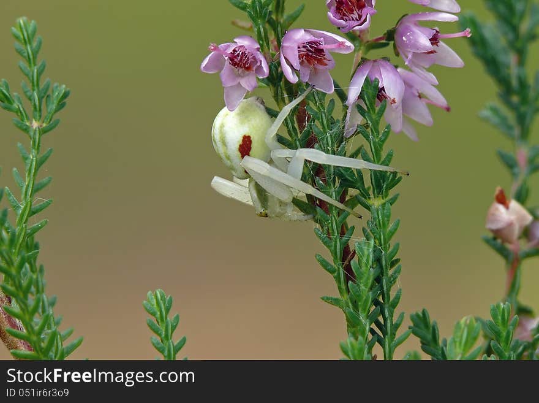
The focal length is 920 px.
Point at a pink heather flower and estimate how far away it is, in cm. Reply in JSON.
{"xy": [384, 92], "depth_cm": 5.5}
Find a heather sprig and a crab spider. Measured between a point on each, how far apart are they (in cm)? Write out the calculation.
Heather sprig: at (163, 324), depth ≈ 5.1 cm
Crab spider: at (270, 161), depth ≈ 6.1 cm
Difference in the image plane ≈ 1.1 cm
Depth difference = 6.1 − 5.1 = 1.0 cm
Total distance = √(difference in the image plane² + depth difference²) = √(1.1² + 1.0²) = 1.5 cm
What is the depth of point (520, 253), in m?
0.06
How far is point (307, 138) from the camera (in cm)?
5.5
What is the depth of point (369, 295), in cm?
5.0
